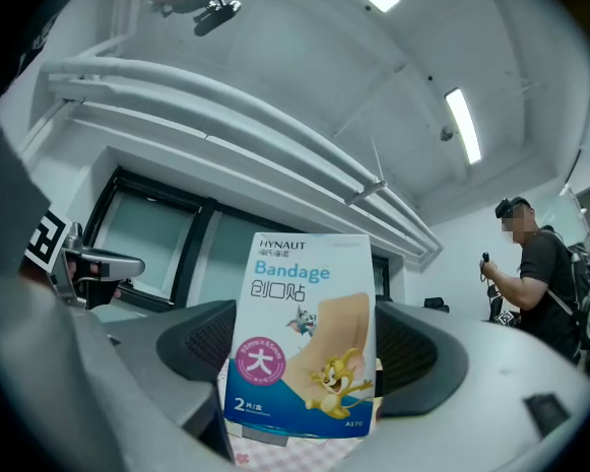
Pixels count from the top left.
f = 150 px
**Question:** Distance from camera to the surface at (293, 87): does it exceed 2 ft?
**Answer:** yes

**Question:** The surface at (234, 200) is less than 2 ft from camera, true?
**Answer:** no

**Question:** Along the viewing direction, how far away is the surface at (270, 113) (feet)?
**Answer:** 2.2 ft

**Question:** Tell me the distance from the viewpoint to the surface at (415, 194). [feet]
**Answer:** 9.0 ft

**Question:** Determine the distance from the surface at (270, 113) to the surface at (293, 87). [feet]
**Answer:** 4.4 ft

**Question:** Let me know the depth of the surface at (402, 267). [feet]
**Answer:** 7.0 ft

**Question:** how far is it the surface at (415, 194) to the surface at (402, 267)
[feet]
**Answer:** 6.0 ft

